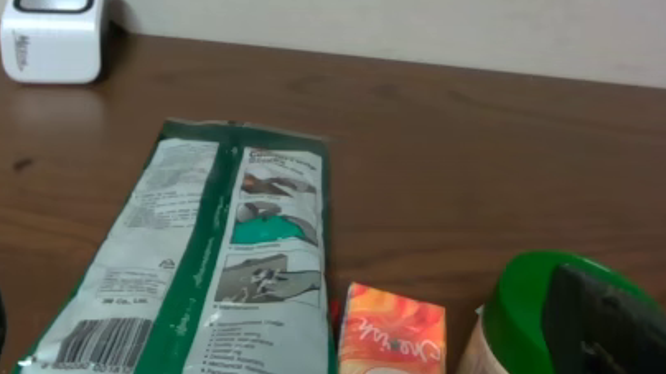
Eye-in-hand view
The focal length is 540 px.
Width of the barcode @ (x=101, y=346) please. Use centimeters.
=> Around 4 cm.
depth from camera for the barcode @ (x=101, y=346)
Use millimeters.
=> Around 231 mm.
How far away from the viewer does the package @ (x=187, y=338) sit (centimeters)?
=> Around 24 cm.
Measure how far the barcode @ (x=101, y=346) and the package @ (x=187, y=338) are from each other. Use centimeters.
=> Around 4 cm.
